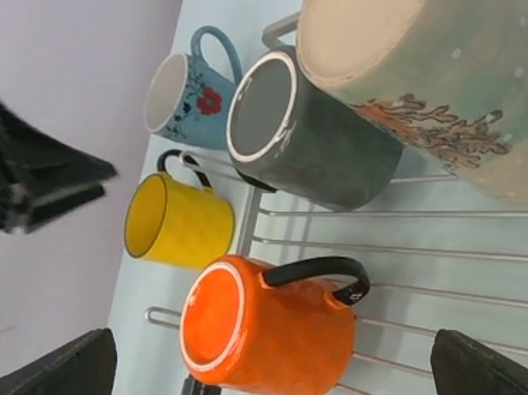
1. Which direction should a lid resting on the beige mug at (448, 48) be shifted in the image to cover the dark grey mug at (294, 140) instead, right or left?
left
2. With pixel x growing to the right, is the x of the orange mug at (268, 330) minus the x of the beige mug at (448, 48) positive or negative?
negative
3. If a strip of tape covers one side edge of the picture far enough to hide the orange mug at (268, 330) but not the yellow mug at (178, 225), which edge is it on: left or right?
right
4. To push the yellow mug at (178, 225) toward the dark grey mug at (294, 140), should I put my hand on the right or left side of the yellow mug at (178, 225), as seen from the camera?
left
